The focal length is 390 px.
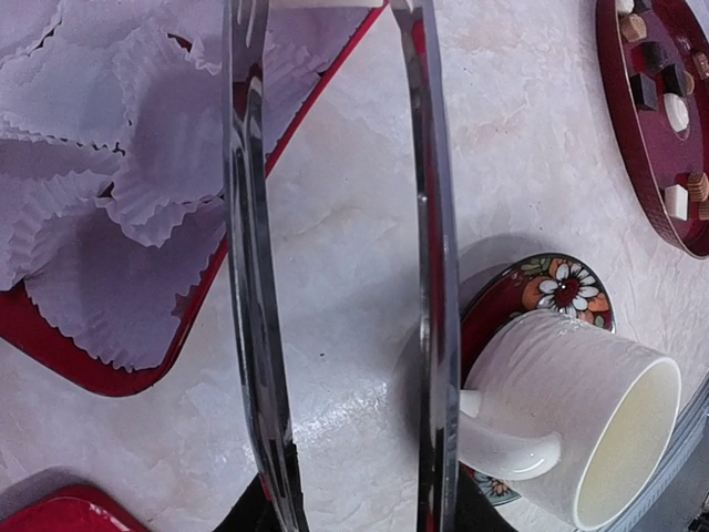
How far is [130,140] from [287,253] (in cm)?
7.9

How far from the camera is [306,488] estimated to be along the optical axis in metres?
0.178

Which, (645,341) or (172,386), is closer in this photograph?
(172,386)

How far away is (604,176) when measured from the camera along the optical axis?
234 millimetres

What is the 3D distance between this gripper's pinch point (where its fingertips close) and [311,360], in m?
0.082

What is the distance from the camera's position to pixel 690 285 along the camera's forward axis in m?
0.308

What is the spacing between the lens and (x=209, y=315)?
0.156 meters

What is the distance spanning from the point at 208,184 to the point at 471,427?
0.431 feet

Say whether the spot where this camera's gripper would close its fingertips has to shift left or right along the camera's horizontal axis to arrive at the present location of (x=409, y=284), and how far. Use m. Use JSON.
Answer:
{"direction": "right", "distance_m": 0.024}

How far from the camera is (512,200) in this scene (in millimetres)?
204

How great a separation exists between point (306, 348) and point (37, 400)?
0.433ft

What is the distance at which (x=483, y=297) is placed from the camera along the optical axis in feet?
0.588

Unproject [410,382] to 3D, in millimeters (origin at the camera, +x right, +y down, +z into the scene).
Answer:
(28, 59, 192)

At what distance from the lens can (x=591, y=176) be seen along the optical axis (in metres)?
0.228

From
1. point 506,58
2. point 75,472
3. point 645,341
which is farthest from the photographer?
point 645,341

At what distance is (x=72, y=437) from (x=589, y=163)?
338 mm

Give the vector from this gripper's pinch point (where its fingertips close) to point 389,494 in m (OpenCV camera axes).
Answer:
(0.018, 0.079, 0.102)

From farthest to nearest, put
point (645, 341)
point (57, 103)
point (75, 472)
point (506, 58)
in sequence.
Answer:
point (645, 341)
point (506, 58)
point (75, 472)
point (57, 103)

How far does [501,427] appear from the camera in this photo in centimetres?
16.0

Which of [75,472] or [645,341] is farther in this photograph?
[645,341]

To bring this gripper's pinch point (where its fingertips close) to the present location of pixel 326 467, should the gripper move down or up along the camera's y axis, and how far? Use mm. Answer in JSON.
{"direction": "down", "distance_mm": 51}

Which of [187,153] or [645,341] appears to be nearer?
[187,153]

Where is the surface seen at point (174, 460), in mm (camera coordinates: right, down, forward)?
(-85, 90, 154)

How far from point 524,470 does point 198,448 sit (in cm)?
13.9

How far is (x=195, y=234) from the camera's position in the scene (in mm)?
129

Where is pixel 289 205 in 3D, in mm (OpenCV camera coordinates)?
(-28, -26, 163)

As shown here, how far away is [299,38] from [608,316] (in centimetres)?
23.9
